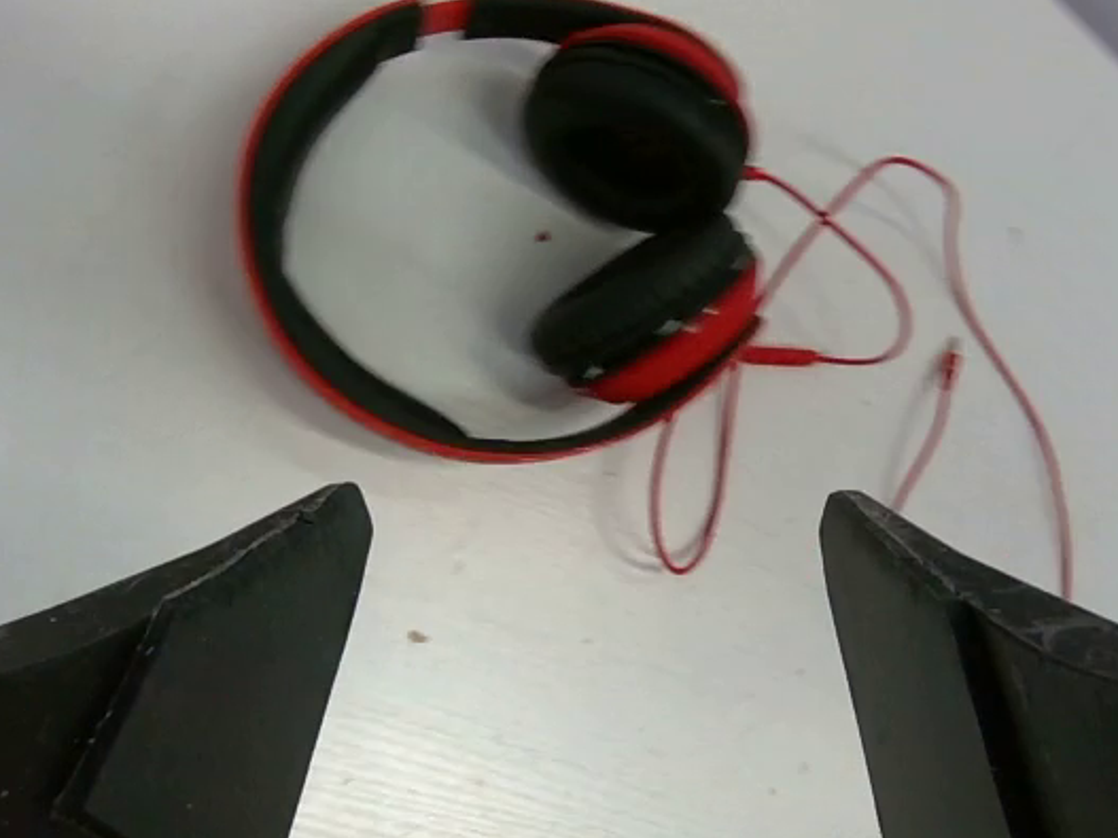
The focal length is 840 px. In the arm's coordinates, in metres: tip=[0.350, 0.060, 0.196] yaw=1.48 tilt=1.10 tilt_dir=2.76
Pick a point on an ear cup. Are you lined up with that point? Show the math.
Ear cup: at (667, 304)
Going straight down, the gripper lands at: (361, 516)
Offset right in the image ~ 0.076 m
Offset up in the image ~ 0.069 m
Image right, in the arm's axes = (cos(yaw), sin(yaw)) = (cos(1.48), sin(1.48)) = (0.091, 0.996)
Image up, in the arm's axes = (-sin(yaw), cos(yaw)) = (-0.996, 0.091)
Move = offset right * image right + offset up * image up = 0.076 * (0.091, 0.996) + 0.069 * (-0.996, 0.091) = (-0.062, 0.082) m
New position = tip + move = (0.350, 0.060) + (-0.062, 0.082) = (0.288, 0.142) m
Distance to move = sqrt((-0.062)**2 + 0.082**2) = 0.103 m
Lined up (within 0.02 m)? 0.103 >= 0.02, so no
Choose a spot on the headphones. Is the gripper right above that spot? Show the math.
Headphones: at (633, 113)
Going straight down, the gripper lands at: (361, 516)
Offset right in the image ~ 0.064 m
Offset up in the image ~ 0.134 m
Image right, in the arm's axes = (cos(yaw), sin(yaw)) = (cos(1.48), sin(1.48)) = (0.091, 0.996)
Image up, in the arm's axes = (-sin(yaw), cos(yaw)) = (-0.996, 0.091)
Move = offset right * image right + offset up * image up = 0.064 * (0.091, 0.996) + 0.134 * (-0.996, 0.091) = (-0.128, 0.076) m
New position = tip + move = (0.350, 0.060) + (-0.128, 0.076) = (0.222, 0.136) m
Distance to move = sqrt((-0.128)**2 + 0.076**2) = 0.149 m
Lined up (within 0.02 m)? 0.149 >= 0.02, so no
